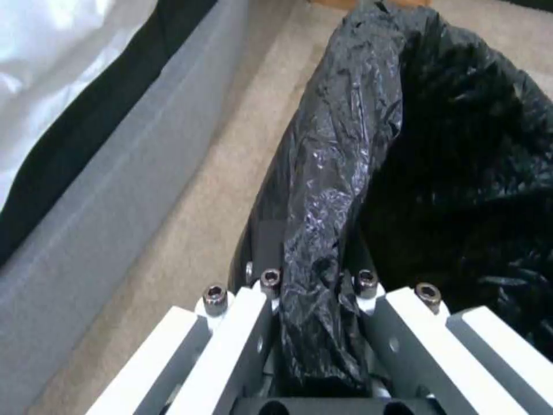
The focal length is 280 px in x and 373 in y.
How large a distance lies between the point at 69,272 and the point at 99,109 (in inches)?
6.89

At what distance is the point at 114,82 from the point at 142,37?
0.069m

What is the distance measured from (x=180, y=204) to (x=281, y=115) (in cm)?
31.3

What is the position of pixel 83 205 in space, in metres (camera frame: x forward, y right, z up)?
(0.376, -0.262, 0.005)

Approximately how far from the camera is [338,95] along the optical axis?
118 millimetres

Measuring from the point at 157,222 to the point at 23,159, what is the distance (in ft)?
0.924

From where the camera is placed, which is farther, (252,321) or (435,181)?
(435,181)

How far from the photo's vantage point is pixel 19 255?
324 mm

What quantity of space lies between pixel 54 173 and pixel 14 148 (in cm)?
9.0

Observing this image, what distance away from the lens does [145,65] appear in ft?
1.453

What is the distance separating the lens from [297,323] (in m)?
0.087

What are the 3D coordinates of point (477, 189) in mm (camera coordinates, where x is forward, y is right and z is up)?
(192, 136, 11)

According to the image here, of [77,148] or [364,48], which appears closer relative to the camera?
[364,48]

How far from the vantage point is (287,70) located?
0.831 meters

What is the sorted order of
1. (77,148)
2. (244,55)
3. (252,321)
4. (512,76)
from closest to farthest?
(252,321) → (512,76) → (77,148) → (244,55)

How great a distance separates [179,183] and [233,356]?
0.544 meters

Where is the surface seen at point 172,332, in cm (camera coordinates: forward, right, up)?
(8.4, -3.2, -2.8)

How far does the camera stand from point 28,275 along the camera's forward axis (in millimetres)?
331

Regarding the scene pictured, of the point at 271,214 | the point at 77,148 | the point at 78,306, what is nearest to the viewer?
the point at 271,214

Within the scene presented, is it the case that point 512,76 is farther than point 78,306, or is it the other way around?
point 78,306

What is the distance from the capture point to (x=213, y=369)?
71 millimetres

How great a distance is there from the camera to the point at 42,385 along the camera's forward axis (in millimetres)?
419

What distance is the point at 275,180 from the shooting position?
0.132 meters
